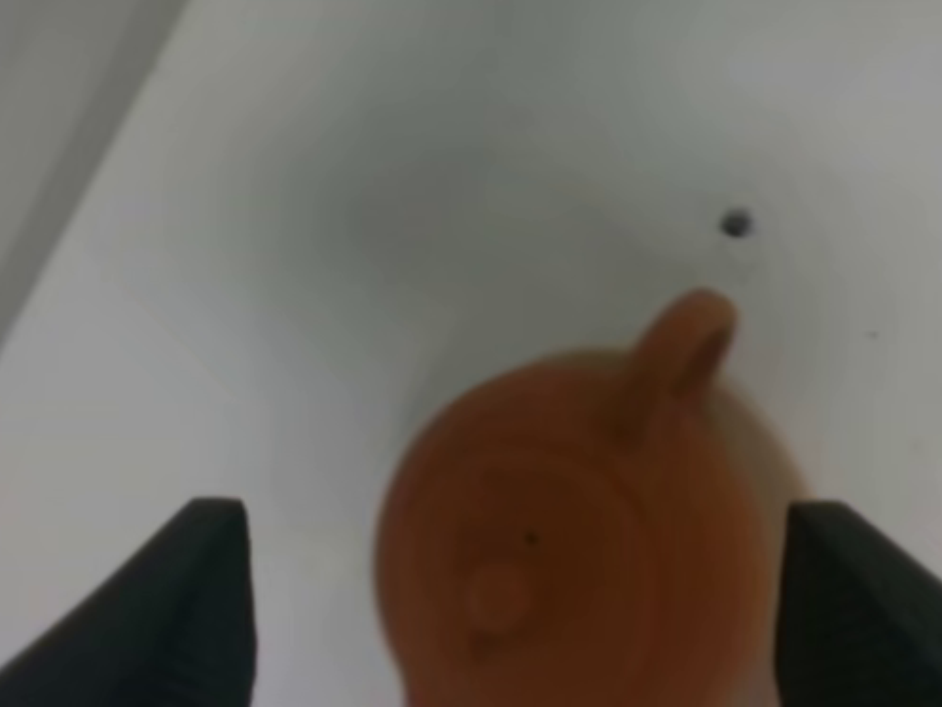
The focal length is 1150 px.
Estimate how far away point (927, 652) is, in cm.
8.6
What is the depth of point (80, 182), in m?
0.40
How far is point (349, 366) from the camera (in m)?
0.34
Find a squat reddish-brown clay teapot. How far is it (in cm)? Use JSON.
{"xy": [573, 556], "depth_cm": 22.9}
